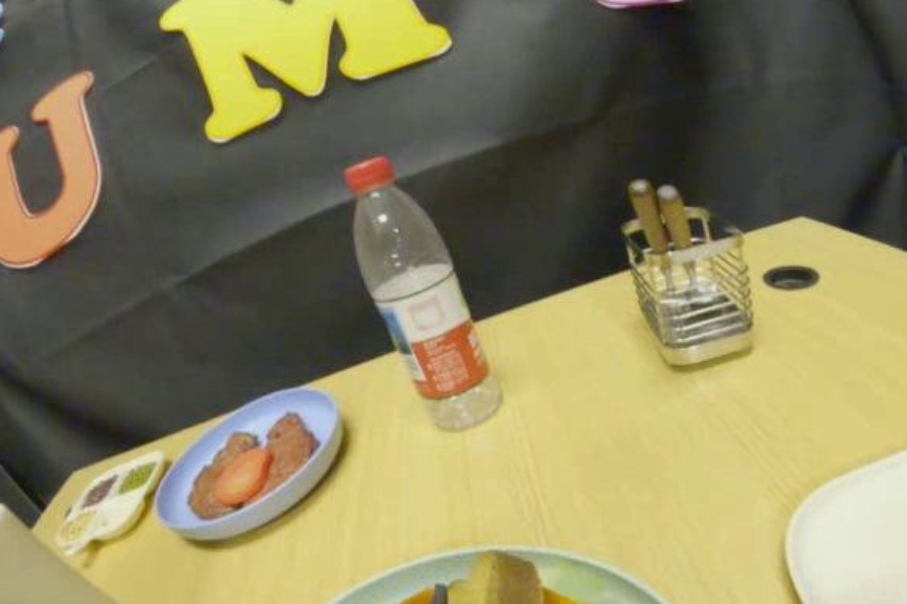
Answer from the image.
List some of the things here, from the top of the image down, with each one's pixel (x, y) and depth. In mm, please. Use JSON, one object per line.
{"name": "clear plastic bottle", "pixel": [407, 269], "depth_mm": 326}
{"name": "metal wire basket", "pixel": [695, 300], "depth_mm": 346}
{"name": "blue bowl", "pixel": [319, 411], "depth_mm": 456}
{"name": "brown meat piece", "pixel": [291, 443], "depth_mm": 418}

